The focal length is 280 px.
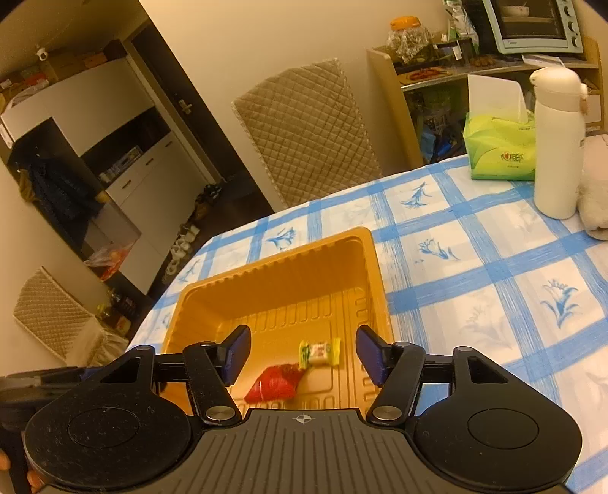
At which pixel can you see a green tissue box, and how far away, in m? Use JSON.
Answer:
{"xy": [502, 150], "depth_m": 0.306}

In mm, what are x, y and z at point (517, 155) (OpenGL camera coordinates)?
(298, 150, -293)

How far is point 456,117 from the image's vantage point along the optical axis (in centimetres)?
97.4

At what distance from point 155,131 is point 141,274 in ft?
5.115

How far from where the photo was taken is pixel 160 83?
235.0 cm

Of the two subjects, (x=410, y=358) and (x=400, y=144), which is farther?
(x=400, y=144)

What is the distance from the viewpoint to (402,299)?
0.983ft

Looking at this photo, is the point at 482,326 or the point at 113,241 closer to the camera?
the point at 482,326

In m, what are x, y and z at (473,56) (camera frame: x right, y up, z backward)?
(0.578, 0.705, -0.641)

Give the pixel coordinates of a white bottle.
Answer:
(557, 144)

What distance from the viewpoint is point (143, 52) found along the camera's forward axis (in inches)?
80.76

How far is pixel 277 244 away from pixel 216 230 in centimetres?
210.5

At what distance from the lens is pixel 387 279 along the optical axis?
1.072 ft

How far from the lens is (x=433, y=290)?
288 millimetres

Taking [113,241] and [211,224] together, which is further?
[211,224]

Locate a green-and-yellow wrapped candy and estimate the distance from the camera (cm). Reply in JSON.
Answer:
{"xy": [319, 352], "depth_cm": 28.6}

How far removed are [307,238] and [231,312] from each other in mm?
166

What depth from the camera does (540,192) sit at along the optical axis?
0.260 metres

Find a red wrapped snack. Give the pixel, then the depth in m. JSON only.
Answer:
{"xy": [276, 382], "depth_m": 0.247}

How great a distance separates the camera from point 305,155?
104.5cm

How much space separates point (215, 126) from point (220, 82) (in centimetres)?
192.1
